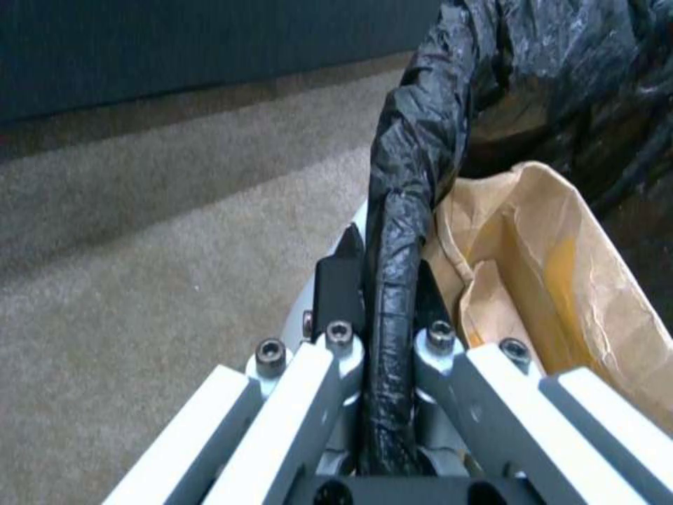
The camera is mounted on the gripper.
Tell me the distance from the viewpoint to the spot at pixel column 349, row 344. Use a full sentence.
In this image, the depth of the spot at pixel column 349, row 344 is roughly 3.5 inches.
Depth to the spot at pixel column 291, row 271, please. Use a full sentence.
Measured from the camera, the spot at pixel column 291, row 271 is 20.5 inches away.
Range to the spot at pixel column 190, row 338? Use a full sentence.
In camera coordinates, the spot at pixel column 190, row 338 has a depth of 17.2 inches.
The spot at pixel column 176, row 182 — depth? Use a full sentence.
Judging by eye, the spot at pixel column 176, row 182 is 20.1 inches from the camera.
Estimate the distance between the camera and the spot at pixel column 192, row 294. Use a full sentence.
The spot at pixel column 192, row 294 lies at roughly 18.1 inches from the camera.
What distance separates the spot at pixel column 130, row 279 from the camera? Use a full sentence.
The estimated depth of the spot at pixel column 130, row 279 from the camera is 17.2 inches.
